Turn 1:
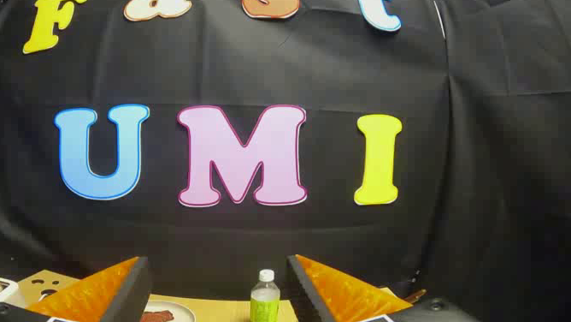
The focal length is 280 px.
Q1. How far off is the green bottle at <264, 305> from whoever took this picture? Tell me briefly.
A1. Depth: 19.5 in.

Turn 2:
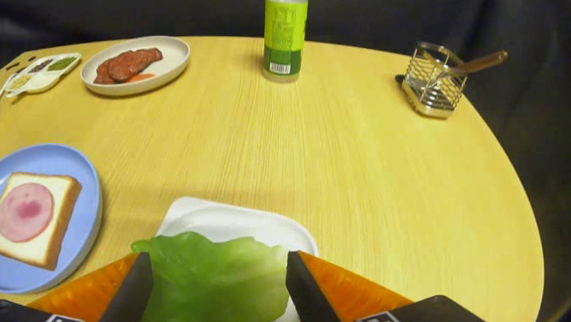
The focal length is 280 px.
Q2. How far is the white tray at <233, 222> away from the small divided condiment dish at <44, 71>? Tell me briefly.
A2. Around 20.9 in, point to point.

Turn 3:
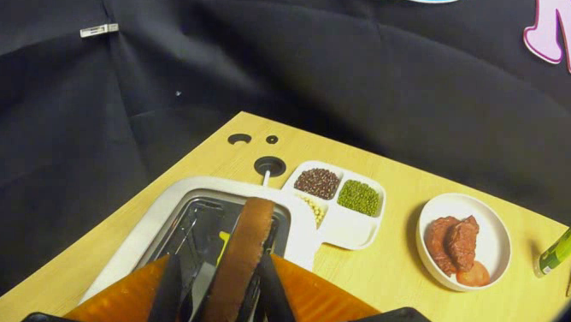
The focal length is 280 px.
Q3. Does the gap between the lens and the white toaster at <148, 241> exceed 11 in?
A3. no

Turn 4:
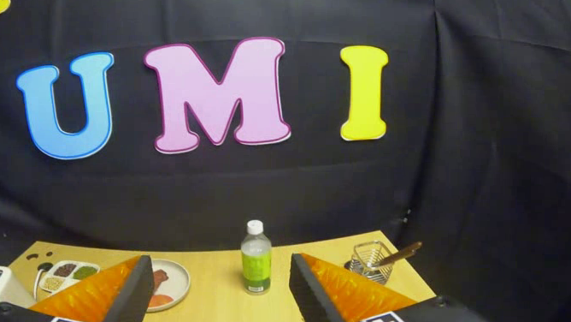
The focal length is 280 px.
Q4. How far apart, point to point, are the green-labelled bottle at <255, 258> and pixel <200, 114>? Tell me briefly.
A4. About 16.4 in.

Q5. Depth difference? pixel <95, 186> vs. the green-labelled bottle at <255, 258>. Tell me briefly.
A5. Roughly 5.7 in.

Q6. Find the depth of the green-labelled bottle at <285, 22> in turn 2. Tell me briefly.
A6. 13.7 in, roughly.

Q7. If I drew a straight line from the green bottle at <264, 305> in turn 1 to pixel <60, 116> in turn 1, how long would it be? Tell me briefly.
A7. Around 33.1 in, point to point.

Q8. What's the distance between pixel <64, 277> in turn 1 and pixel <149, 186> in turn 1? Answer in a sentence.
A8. They're about 19.2 in apart.

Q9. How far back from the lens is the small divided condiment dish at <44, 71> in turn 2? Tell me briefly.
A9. 15.1 in, roughly.

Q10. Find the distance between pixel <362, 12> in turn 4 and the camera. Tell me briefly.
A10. About 27.4 in from the camera.

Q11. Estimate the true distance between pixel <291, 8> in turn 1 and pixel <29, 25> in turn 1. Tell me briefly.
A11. 39.8 in or so.

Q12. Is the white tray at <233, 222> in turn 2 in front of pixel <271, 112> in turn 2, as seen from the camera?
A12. yes

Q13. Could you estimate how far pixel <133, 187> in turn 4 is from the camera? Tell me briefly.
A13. Around 26.9 in.

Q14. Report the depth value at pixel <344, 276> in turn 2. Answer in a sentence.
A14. The camera is 4.8 in from pixel <344, 276> in turn 2.

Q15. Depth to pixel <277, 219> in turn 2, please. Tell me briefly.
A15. About 9.8 in from the camera.

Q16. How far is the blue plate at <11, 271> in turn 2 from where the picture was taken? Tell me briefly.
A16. 5.7 in from the camera.

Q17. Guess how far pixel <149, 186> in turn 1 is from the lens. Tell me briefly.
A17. Looks like 28.0 in.

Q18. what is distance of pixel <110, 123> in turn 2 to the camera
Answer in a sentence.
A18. It's roughly 12.9 in from the lens.

